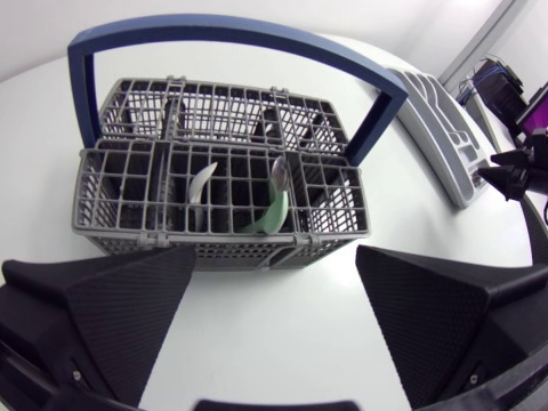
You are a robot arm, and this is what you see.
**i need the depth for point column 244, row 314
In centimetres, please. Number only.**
25.1

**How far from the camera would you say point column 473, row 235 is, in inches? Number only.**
16.6

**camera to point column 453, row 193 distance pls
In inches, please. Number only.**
16.6

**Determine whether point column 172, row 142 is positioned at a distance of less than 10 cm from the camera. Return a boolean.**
false

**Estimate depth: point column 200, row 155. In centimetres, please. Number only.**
17.8

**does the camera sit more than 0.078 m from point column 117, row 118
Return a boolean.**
true

